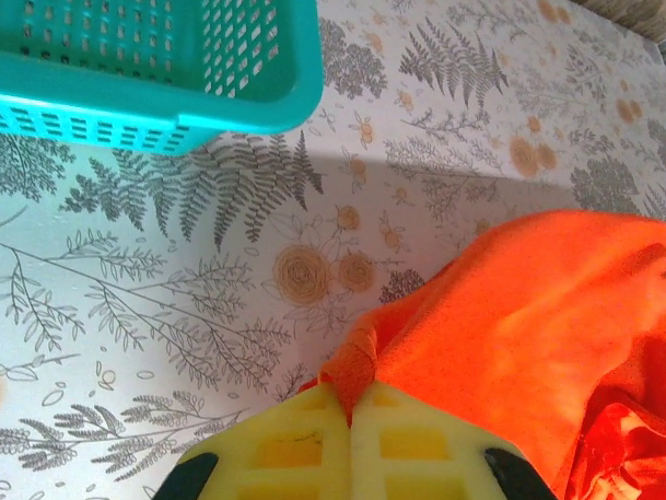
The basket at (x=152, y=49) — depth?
The range from the camera to the basket at (x=152, y=49) is 265 millimeters.

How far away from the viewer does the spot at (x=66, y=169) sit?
Judging by eye, the spot at (x=66, y=169) is 226 millimeters from the camera.

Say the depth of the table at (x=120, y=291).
Looking through the camera, the table at (x=120, y=291) is about 223 millimeters away.

